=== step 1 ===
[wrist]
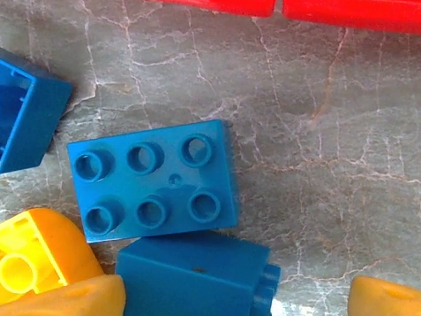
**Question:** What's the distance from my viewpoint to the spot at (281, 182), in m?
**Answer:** 0.117 meters

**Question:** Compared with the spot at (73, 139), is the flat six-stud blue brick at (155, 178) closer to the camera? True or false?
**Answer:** true

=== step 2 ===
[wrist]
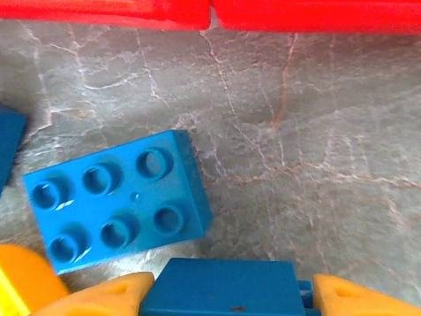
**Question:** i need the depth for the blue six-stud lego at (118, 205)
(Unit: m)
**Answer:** 0.101 meters

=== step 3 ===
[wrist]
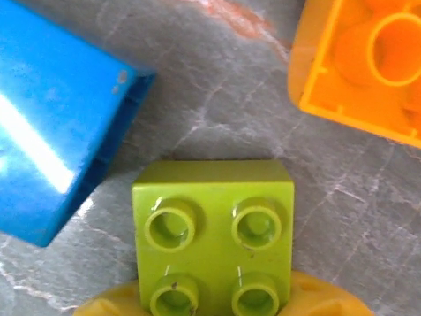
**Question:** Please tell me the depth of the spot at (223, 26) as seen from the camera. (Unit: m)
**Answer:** 0.079 meters

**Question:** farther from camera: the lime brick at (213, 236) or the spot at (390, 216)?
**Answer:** the spot at (390, 216)

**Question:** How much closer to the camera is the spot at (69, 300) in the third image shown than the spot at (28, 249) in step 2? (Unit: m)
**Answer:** 0.026 meters

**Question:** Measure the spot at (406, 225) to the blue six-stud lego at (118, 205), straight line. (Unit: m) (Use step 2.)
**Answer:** 0.091 meters

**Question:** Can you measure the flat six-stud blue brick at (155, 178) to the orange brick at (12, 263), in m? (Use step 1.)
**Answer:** 0.055 meters

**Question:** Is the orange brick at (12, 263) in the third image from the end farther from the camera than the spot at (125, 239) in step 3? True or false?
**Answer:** true

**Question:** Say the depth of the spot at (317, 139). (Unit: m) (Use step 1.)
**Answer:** 0.113 meters

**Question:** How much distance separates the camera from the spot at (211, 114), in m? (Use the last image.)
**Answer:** 0.083 meters

